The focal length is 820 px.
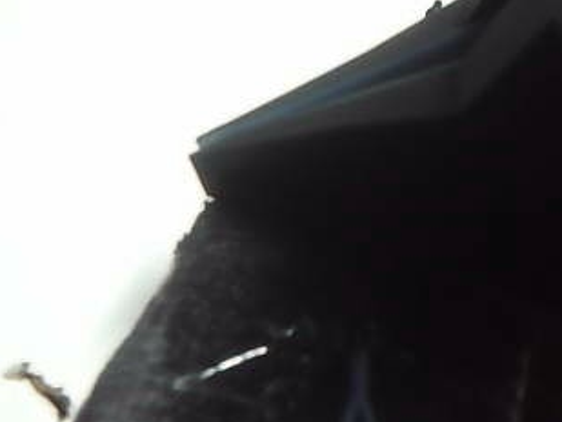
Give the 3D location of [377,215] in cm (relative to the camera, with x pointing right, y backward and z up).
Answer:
(1.7, -14.3, -0.1)

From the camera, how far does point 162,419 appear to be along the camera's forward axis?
0.422 ft

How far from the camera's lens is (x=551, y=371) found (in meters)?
0.177

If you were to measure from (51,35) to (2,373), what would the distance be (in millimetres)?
122

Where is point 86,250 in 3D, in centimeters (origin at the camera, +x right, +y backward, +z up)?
(-4.5, -19.7, -0.9)

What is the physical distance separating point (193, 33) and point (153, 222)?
0.083 meters

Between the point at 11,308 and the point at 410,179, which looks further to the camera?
the point at 11,308

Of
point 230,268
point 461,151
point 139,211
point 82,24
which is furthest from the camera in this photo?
point 82,24

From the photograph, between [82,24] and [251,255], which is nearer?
[251,255]

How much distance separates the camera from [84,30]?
0.855 feet

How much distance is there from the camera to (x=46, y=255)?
0.195 metres

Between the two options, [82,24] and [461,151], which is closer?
[461,151]

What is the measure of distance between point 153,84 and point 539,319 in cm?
14.4

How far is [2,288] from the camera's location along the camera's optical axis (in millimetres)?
189

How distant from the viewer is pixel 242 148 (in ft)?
0.482

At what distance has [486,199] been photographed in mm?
130

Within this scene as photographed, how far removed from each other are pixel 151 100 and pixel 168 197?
3.9 centimetres

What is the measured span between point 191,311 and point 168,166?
0.082 metres

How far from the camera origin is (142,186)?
0.212 m

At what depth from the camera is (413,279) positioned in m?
0.143

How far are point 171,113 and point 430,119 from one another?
0.119 m

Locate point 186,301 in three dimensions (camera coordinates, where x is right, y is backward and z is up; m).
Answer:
(-0.016, -0.144, -0.015)

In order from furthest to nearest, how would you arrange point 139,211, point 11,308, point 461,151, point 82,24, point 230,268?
point 82,24 → point 139,211 → point 11,308 → point 230,268 → point 461,151
